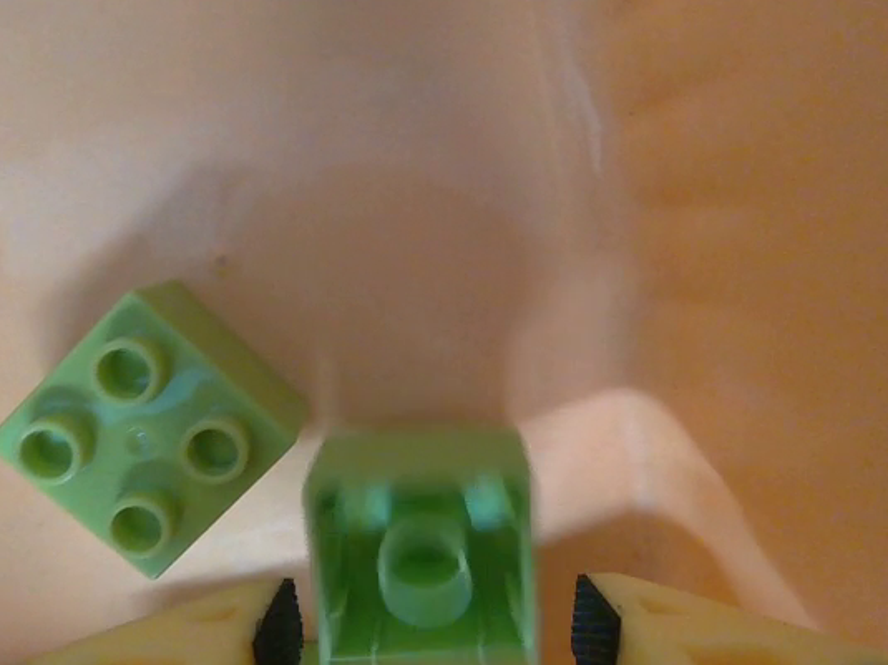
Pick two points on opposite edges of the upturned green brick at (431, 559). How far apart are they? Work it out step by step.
Actual size: about 3.1 cm
Opposite edges: (313, 564), (531, 556)
Size in the image = sqrt((531 - 313)^2 + (564 - 556)^2) = 218 px
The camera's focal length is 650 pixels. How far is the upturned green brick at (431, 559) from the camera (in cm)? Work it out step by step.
Depth = focal length * actual size / size in the image = 650 * 3.1 / 218 = 9.2 cm
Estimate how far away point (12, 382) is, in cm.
10.8
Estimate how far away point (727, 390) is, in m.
0.110
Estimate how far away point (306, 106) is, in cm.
10.4
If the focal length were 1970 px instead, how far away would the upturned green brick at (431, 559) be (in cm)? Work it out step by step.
Depth = focal length * actual size / size in the image = 1970 * 3.1 / 218 = 28.0 cm
